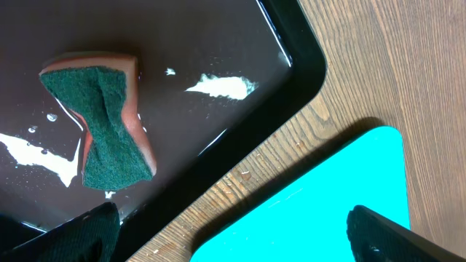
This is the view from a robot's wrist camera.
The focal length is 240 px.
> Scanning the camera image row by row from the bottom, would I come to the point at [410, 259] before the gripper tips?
Yes.
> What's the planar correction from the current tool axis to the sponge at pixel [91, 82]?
Move 8.4cm left and 3.7cm up.
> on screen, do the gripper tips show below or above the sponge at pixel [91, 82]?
The gripper tips appear below the sponge at pixel [91, 82] in the frame.
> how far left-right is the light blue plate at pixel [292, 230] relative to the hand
It's 7.9cm right.
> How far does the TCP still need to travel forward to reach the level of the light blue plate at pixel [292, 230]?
Around 15.6cm to go.
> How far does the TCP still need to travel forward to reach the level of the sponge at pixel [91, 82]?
Roughly 6.8cm.
